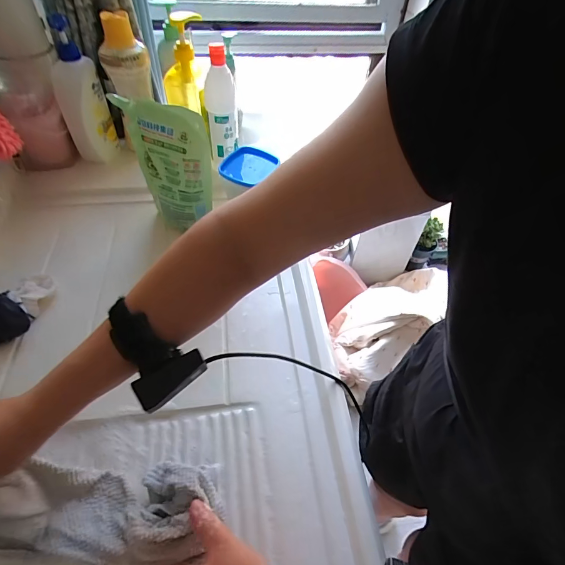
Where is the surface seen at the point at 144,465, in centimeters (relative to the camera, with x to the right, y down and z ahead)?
(-16.5, 21.9, 42.1)

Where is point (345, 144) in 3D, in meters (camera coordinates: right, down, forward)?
(0.046, -0.100, 0.257)

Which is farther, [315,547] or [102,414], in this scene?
[102,414]

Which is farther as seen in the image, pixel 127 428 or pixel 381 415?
pixel 381 415

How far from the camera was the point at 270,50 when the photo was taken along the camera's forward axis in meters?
0.95

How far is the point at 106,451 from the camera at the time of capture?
0.43 m

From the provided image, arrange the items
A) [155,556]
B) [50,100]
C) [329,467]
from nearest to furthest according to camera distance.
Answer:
1. [155,556]
2. [329,467]
3. [50,100]

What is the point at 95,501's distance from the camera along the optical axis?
0.39 metres

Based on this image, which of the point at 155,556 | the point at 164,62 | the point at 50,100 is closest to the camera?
the point at 155,556

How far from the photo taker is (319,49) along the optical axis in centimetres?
93.1

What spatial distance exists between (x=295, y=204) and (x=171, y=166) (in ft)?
1.13

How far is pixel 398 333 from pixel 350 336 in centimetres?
17.3

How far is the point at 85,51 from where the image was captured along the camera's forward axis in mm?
688

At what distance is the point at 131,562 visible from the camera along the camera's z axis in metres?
0.35

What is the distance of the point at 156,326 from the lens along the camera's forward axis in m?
0.34

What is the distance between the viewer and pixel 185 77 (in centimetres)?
63.7

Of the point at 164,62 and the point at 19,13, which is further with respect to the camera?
the point at 164,62

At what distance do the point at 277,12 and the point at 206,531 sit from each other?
1.01 m

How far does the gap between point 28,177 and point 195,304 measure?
1.971 feet

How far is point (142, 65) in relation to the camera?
0.64m

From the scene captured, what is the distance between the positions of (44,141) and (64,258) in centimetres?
22.0

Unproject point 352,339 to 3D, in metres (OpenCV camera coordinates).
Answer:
(0.265, 0.215, 1.330)

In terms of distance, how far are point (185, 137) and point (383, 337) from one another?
3.391ft
